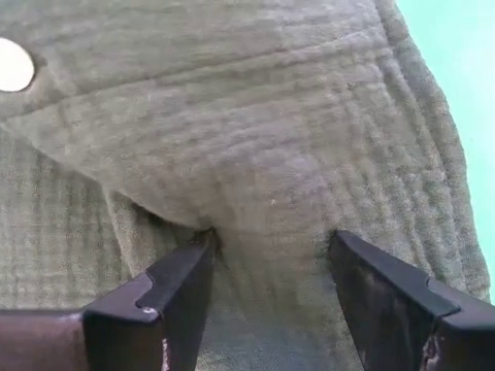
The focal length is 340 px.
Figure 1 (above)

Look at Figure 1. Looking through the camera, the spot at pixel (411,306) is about 0.06 meters away.
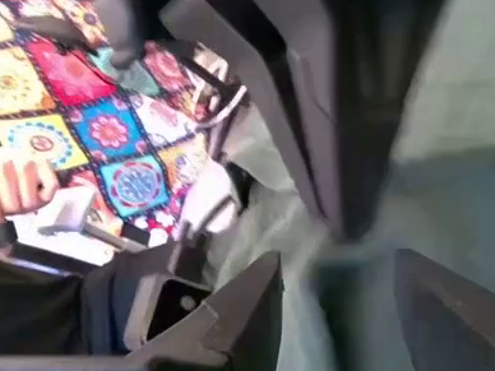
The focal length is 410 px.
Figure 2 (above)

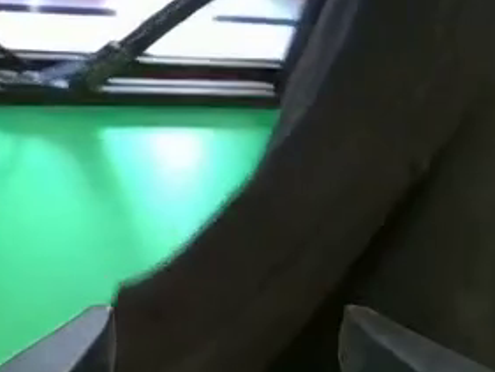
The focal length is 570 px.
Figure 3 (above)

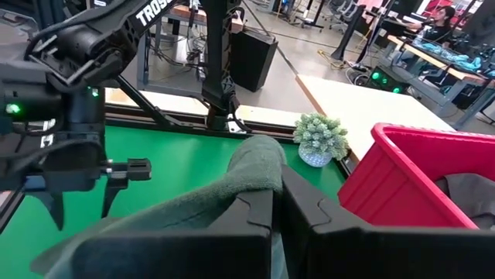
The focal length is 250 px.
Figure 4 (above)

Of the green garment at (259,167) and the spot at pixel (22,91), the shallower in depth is the green garment at (259,167).
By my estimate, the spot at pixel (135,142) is 0.60 meters from the camera.
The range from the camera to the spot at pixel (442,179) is 0.67 meters.
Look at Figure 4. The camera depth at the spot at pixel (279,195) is 0.09 meters.
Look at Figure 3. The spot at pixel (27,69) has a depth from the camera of 0.51 meters.
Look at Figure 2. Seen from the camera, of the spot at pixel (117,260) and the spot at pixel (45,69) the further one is the spot at pixel (45,69).
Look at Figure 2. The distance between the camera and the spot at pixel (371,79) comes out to 0.10 meters.
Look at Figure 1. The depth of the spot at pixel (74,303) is 0.11 meters.
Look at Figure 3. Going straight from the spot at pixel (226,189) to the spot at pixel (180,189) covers 0.04 meters.
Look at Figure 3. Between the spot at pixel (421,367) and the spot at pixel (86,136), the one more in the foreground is the spot at pixel (421,367).
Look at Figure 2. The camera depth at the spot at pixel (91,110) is 2.16 meters.
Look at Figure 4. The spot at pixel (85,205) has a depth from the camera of 0.45 meters.
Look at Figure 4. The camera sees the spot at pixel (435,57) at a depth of 2.78 meters.
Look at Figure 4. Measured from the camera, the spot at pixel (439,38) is 3.14 meters away.
